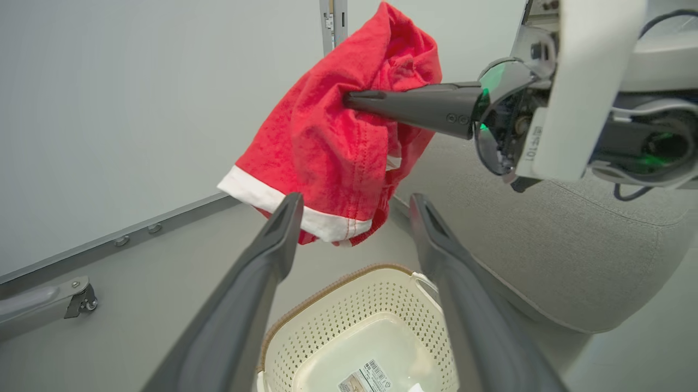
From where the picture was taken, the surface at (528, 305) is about 48.0 centimeters away.
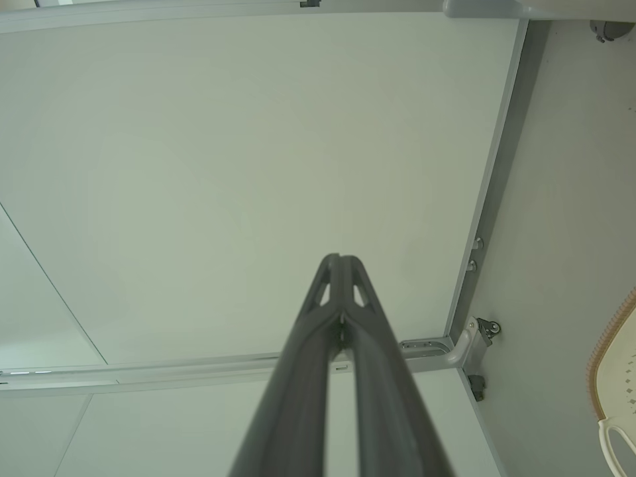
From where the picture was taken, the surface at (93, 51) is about 61.6 centimeters away.
